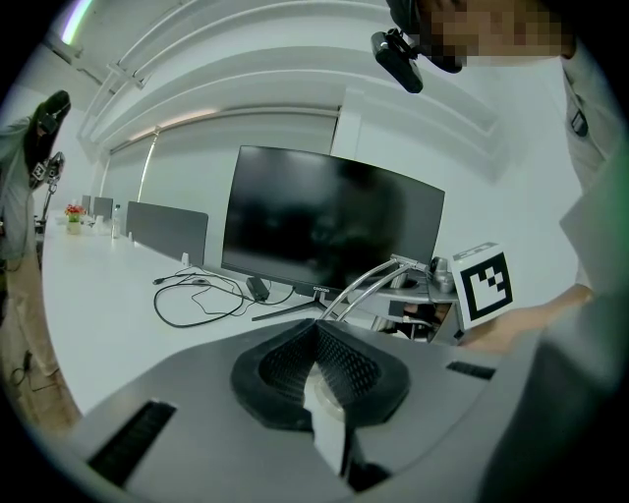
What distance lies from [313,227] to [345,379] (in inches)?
13.28

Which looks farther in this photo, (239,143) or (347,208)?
(239,143)

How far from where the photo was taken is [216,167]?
2.697ft

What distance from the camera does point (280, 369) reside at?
2.64 inches

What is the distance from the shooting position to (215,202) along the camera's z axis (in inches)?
33.25

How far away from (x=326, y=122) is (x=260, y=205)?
791 millimetres

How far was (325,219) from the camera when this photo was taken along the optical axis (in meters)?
0.37

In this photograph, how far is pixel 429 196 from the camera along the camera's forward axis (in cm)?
35.2

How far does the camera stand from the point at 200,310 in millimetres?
330

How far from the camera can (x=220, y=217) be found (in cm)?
85.0

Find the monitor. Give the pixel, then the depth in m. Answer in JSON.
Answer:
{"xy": [329, 222], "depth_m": 0.374}

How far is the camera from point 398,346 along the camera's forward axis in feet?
0.22

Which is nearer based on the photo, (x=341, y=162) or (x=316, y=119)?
(x=341, y=162)

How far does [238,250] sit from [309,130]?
833mm

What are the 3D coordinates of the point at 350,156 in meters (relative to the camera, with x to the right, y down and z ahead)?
(0.147, -0.394, 0.554)

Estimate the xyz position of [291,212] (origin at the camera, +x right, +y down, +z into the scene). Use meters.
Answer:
(-0.062, -0.097, 0.374)

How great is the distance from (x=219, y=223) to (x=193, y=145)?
0.74 meters
